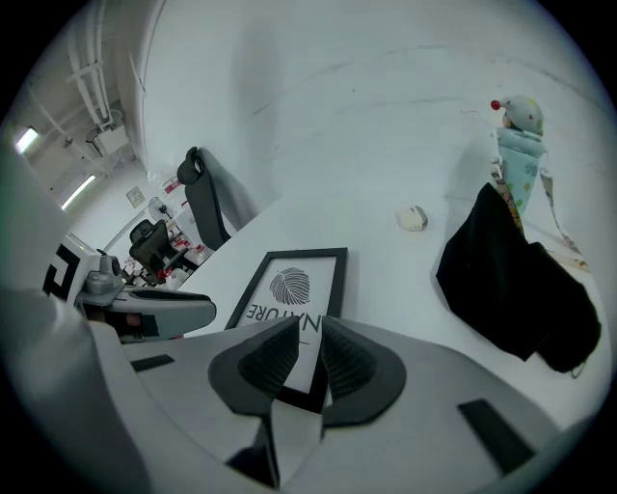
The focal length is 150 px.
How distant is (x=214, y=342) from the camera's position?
63mm

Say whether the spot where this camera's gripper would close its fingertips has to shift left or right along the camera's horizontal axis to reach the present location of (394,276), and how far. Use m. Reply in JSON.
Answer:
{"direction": "right", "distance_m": 0.123}

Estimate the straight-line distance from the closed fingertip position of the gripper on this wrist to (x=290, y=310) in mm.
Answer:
83

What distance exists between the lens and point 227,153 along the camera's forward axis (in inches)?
22.35

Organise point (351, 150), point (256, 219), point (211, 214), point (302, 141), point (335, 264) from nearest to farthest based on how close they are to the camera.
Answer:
point (335, 264), point (351, 150), point (302, 141), point (256, 219), point (211, 214)

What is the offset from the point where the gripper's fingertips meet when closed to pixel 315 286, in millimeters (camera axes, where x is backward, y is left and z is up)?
(-92, -16, -3)

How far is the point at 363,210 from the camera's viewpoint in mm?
314

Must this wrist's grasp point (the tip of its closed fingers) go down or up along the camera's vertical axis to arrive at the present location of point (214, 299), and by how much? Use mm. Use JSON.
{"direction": "down", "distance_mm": 55}

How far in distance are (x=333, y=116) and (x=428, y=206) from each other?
1.000 feet

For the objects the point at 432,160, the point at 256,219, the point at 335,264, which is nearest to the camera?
the point at 335,264

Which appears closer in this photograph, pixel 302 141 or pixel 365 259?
pixel 365 259

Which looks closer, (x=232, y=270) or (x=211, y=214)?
(x=232, y=270)

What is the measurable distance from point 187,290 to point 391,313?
17.03 inches

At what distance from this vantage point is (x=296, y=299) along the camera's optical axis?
0.628 ft

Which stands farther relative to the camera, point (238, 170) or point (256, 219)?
point (238, 170)

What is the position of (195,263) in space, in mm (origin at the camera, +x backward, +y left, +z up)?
(-1055, 977, -156)

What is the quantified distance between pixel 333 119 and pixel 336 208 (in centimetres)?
22.7

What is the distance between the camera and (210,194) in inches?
25.78

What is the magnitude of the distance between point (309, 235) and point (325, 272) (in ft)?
0.376

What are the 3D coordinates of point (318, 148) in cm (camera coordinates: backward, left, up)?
(-36.2, -2.6, 27.3)

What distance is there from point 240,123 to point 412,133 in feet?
1.814

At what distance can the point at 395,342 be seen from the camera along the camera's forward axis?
0.064 m

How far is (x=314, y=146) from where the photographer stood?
0.363 meters

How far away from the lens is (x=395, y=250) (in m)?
0.209

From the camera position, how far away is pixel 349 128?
0.286 metres

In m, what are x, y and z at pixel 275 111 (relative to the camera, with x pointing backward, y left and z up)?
(-0.333, 0.101, 0.397)

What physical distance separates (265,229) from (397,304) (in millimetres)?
352
